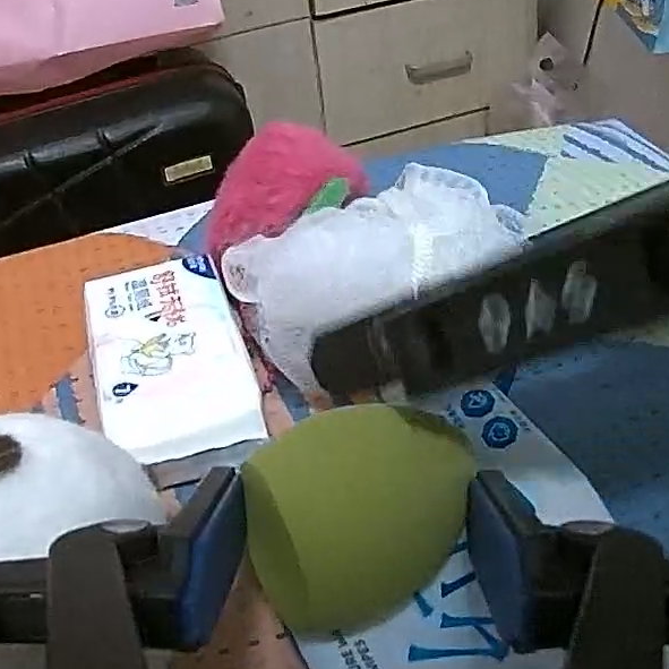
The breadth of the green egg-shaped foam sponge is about 4.6 cm.
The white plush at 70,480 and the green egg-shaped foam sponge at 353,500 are 5.0 cm apart.
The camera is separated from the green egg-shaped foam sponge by 14.3 cm.
